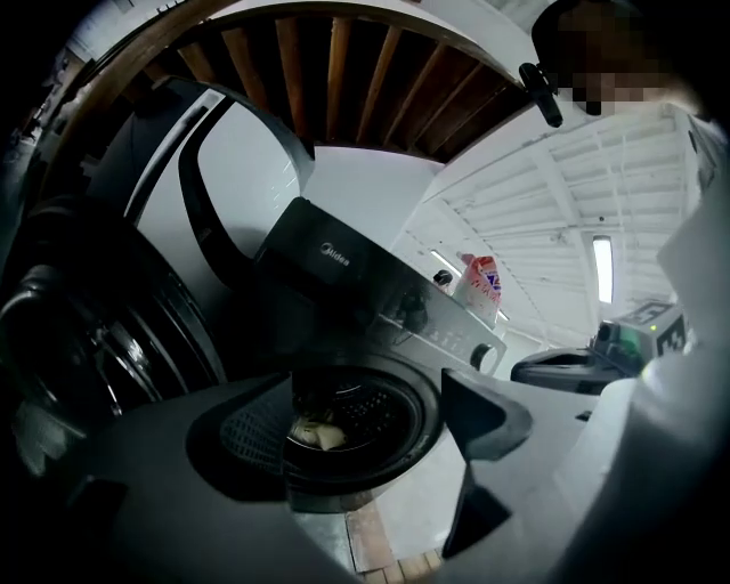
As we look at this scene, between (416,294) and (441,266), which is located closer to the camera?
(416,294)

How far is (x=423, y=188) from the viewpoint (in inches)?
68.04

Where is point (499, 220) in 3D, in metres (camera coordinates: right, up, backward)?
(1.888, 1.010, -2.022)

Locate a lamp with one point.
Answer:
(601, 268)

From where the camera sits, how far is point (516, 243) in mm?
2142

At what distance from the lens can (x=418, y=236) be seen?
158.11 inches

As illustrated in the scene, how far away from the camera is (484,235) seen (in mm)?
2516

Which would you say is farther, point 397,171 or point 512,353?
point 512,353

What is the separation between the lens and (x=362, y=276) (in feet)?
0.815

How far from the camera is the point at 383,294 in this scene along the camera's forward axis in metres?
0.257

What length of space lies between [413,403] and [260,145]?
0.692m

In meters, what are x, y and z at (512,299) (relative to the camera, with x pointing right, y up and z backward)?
(3.622, -0.220, -3.551)

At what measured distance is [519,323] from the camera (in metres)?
4.360

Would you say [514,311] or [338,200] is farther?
[514,311]

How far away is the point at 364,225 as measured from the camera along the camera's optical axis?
1.667m

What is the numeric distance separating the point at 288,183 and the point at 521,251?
3.239 meters

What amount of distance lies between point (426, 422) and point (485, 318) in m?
0.287

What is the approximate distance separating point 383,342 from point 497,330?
6.683 meters
